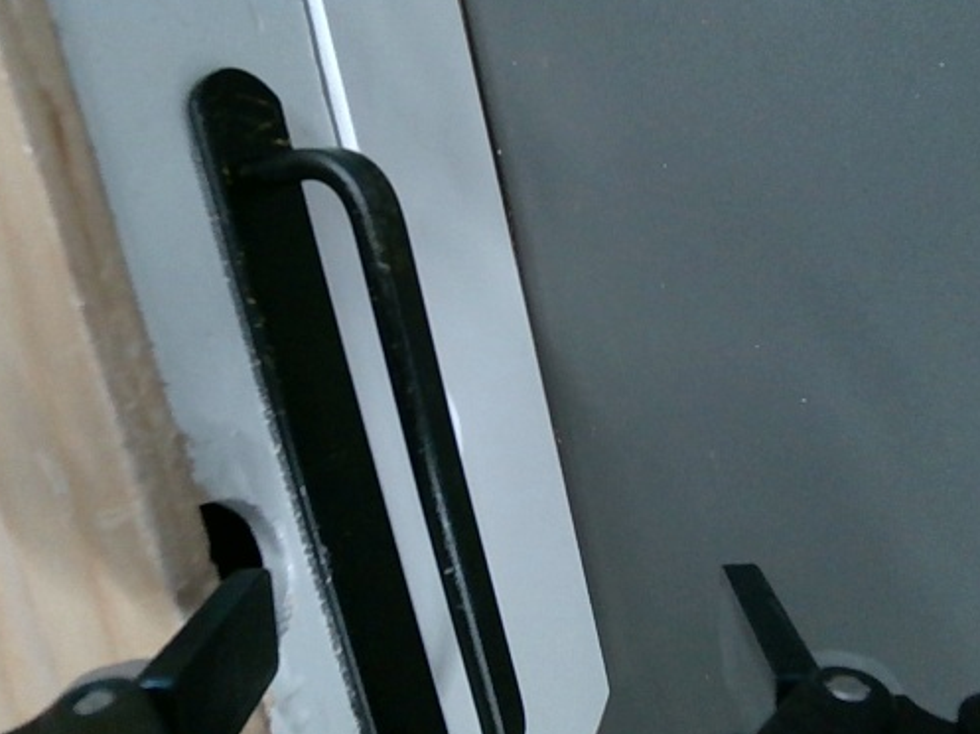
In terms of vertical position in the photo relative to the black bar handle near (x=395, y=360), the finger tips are further down.
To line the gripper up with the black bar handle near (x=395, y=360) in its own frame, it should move 2.3 cm to the left and 5.5 cm up.
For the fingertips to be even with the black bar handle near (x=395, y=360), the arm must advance 0.8 cm.
